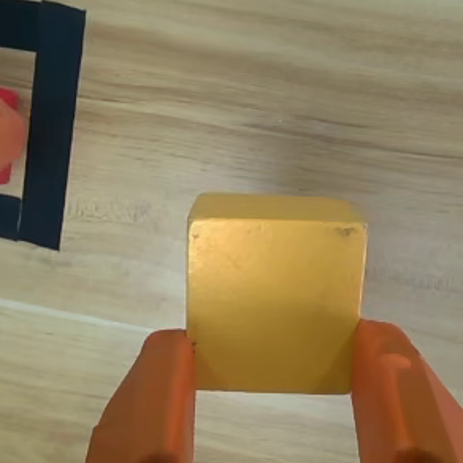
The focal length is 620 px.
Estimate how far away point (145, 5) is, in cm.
25.3
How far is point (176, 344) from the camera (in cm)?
13.8
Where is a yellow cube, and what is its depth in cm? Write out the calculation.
Position in the image: (273, 259)
Edge pixels: (272, 390), (278, 197)
Apparent size = √((278 − 272)² + (390 − 197)²) = 193 px
True size ≈ 4.7 cm
Distance = focal length × true size / apparent size = 620 × 4.7 / 193 = 15.1 cm
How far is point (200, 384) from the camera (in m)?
0.151
